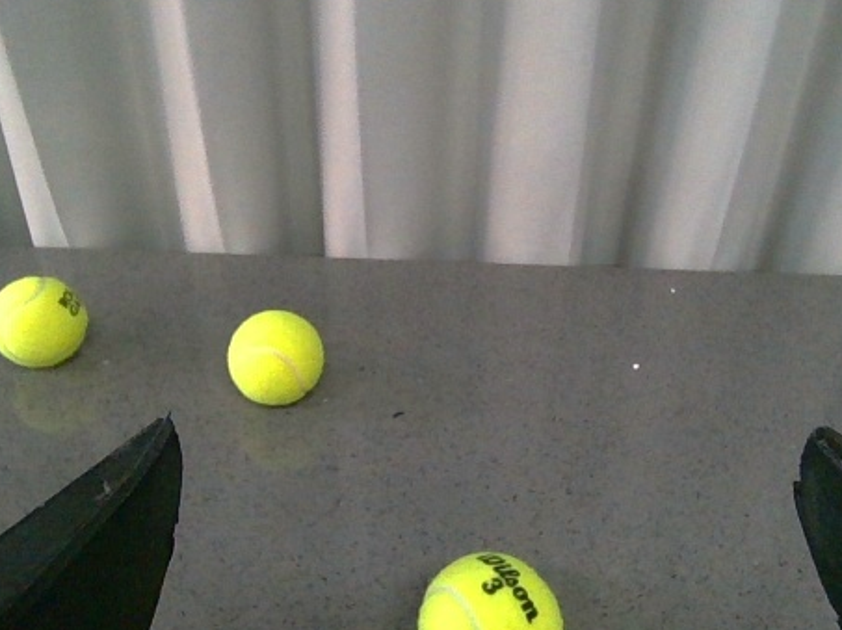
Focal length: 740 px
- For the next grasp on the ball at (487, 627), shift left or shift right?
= right
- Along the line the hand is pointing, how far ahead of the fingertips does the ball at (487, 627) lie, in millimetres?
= 126
